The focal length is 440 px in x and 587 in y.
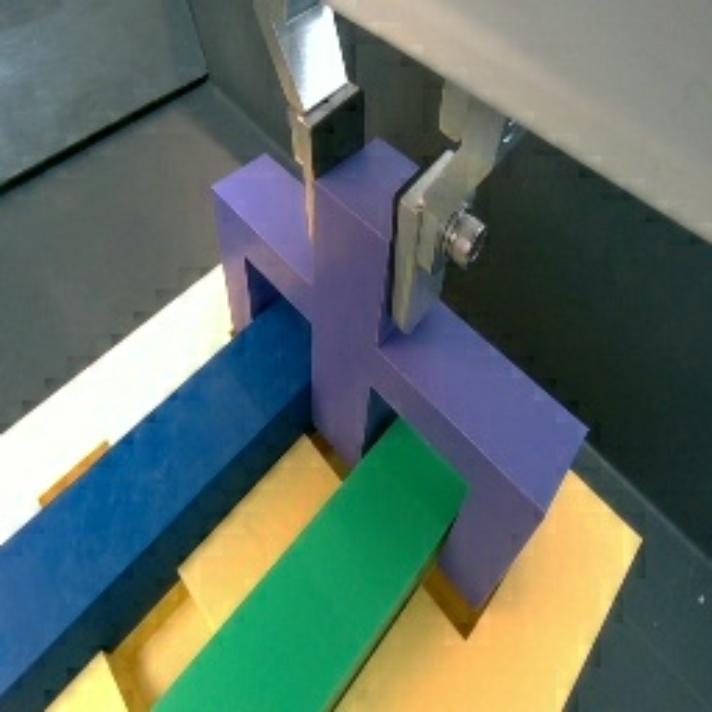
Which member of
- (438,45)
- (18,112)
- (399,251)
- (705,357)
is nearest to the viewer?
(438,45)

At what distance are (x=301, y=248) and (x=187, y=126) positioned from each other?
0.993 ft

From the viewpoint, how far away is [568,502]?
0.639ft

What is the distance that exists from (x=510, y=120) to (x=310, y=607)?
12.5 centimetres

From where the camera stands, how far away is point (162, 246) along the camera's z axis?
0.337 m

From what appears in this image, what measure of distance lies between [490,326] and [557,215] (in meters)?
0.070

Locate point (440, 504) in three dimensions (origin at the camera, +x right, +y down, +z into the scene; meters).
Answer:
(0.035, 0.042, 0.164)

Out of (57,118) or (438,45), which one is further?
(57,118)

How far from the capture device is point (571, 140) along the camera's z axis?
0.224 ft

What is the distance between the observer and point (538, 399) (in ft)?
0.460

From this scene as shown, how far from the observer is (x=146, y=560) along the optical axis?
0.160 m

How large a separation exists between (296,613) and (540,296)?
0.202 m

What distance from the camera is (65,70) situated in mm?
379

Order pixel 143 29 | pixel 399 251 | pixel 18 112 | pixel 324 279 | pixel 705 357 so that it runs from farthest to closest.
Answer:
pixel 143 29
pixel 18 112
pixel 705 357
pixel 324 279
pixel 399 251

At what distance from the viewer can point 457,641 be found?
0.554ft

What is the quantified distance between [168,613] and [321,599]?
0.279 feet

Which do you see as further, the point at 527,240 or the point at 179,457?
the point at 527,240

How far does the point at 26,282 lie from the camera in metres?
0.318

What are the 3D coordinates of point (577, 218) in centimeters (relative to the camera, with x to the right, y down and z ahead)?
(12.6, -5.7, 23.7)

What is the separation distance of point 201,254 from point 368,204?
0.239 metres

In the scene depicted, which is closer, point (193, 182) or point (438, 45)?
point (438, 45)

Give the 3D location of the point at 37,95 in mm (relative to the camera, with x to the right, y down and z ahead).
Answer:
(-267, -167, 369)

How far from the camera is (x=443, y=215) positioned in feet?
0.358
